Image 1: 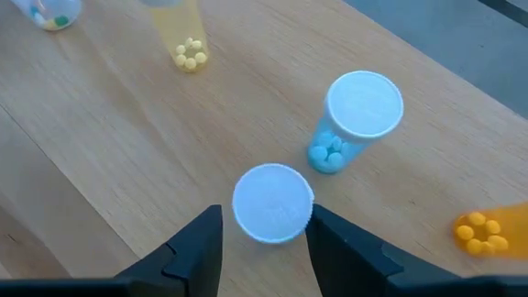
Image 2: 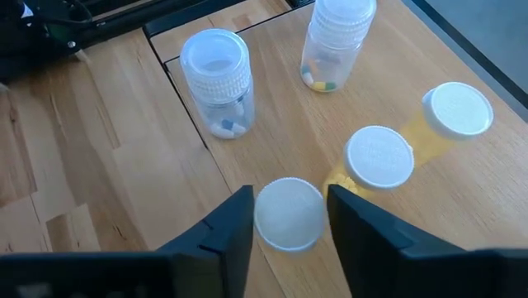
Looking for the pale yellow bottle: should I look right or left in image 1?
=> left
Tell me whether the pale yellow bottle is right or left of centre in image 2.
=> right
